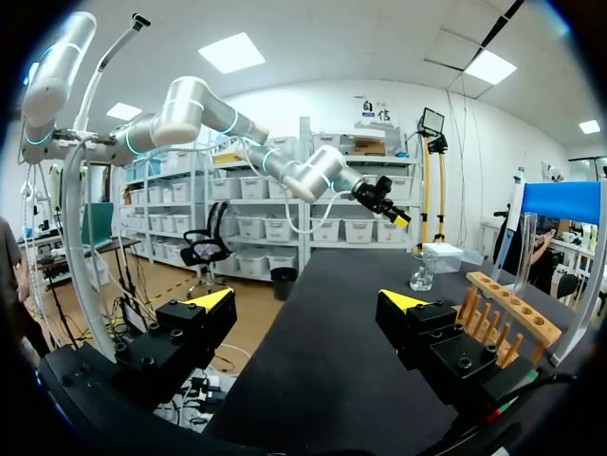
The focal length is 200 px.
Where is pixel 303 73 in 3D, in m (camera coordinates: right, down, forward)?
(-0.058, -1.950, 2.119)

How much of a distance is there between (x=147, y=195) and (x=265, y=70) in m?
2.531

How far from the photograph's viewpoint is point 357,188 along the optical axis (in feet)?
2.000

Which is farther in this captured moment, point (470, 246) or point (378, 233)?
point (470, 246)

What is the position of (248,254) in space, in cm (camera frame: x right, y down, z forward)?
(-66.2, 36.5, 218.5)

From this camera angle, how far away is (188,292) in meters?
1.806

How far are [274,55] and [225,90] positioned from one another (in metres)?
1.098

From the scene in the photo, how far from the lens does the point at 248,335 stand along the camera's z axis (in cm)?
125.4

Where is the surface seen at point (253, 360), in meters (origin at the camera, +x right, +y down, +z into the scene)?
(-0.073, 0.189, 0.218)

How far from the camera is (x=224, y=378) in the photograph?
802 millimetres

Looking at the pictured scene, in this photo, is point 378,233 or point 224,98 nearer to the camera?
point 378,233

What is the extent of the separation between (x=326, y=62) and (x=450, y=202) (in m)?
2.338

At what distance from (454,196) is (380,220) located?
50.62 inches

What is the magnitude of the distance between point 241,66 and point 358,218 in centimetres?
233.3

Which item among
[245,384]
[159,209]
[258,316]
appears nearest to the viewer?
[245,384]

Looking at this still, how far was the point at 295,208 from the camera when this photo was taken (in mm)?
2229

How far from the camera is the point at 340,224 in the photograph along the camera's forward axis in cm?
199.6

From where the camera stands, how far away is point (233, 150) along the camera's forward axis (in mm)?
2082

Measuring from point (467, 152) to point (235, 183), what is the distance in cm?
303.5

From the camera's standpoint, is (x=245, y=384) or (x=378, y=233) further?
(x=378, y=233)

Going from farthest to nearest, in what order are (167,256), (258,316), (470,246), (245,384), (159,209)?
1. (159,209)
2. (167,256)
3. (470,246)
4. (258,316)
5. (245,384)

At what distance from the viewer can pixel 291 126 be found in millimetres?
2394

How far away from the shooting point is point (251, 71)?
2005 millimetres
